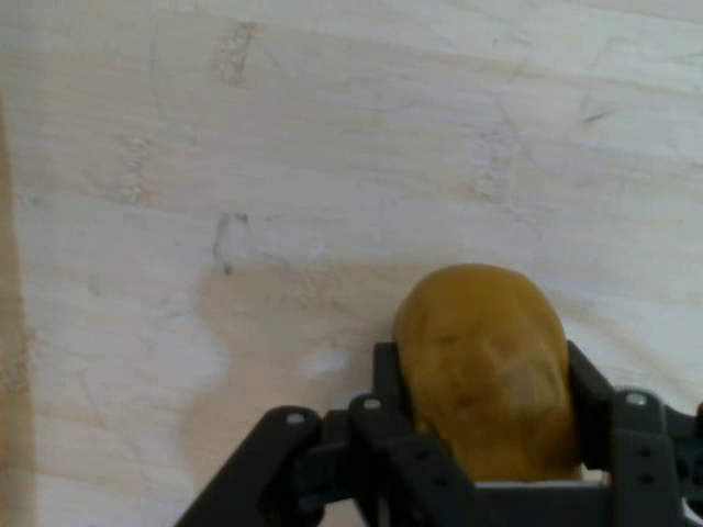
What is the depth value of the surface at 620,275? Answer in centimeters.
Estimated at 23.4 centimeters.
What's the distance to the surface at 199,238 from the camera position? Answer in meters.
It's 0.242 meters away.
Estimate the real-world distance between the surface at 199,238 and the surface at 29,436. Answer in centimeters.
Straight line: 9.2 centimeters.
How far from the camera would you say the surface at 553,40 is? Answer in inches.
Around 9.6 inches.
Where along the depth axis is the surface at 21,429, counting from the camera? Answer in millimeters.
The camera is 239 millimeters from the surface at 21,429.
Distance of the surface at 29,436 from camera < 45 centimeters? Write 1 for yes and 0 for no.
1
